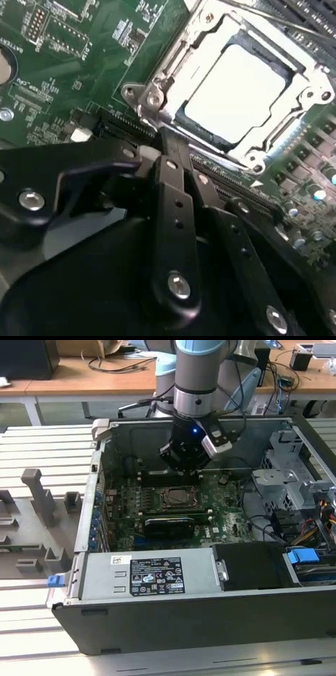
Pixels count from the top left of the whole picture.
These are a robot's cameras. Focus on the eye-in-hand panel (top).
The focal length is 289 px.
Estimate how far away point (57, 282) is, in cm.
6.1
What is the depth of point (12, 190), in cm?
7.2
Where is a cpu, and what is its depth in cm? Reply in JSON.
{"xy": [237, 87], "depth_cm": 15.0}
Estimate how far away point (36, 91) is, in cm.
15.5
